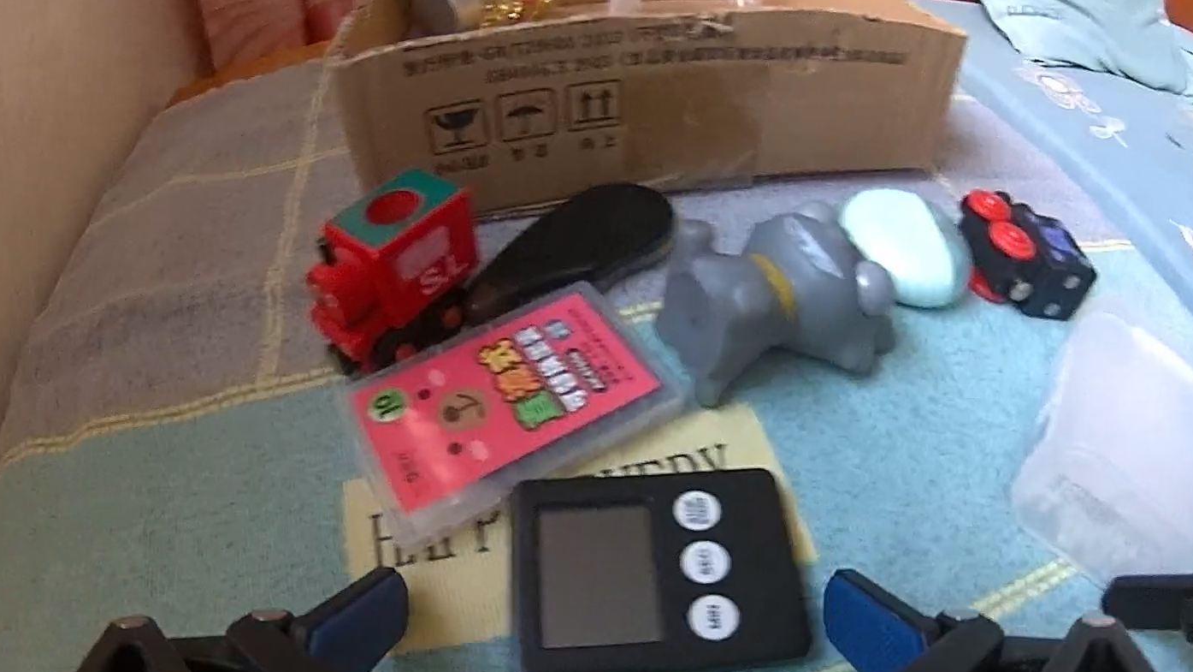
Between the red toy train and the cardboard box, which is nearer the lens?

the red toy train

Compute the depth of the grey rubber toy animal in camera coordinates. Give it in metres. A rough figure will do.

0.17 meters

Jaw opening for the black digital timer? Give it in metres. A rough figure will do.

0.07 meters

